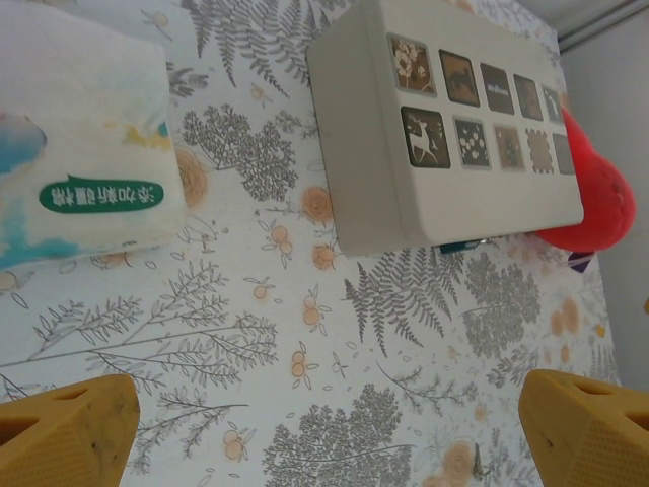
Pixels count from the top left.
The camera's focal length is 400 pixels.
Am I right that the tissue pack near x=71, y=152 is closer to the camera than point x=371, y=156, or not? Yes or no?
Yes
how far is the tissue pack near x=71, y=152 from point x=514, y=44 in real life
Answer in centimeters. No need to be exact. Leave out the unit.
36
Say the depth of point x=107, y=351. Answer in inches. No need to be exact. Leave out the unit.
8
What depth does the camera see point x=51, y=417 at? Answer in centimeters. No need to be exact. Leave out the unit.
7
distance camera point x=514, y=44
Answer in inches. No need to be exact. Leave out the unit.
14
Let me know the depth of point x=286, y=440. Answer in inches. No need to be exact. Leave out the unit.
10
